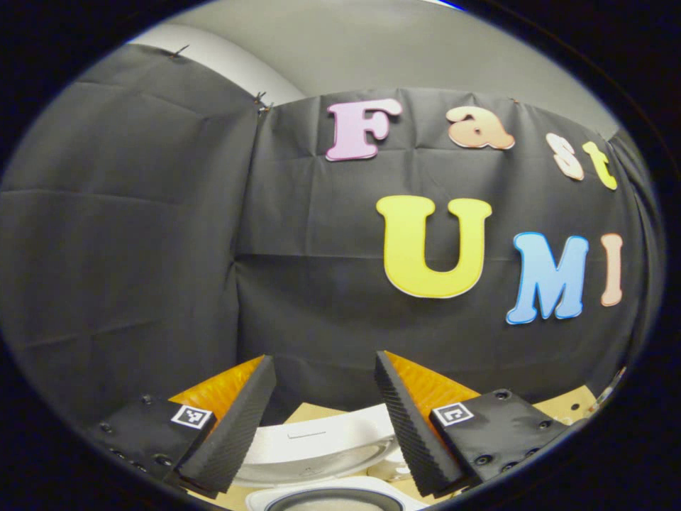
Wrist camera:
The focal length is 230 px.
How far from pixel (328,97) is pixel (455,143) in m? No need to be exact. -> Close to 0.61 m.
How far from pixel (203,130) is pixel (411,96) in m? No need to be exact. -> Close to 0.84 m.
How far from pixel (280,270) is pixel (269,270) in m? No need to be exact. -> Close to 0.05 m.
Pixel (280,270) — depth in m? No need to be exact. -> Roughly 0.78 m from the viewpoint.
Which has the larger depth value, pixel (203,130) or pixel (411,96)? -> Pixel (411,96) is farther.
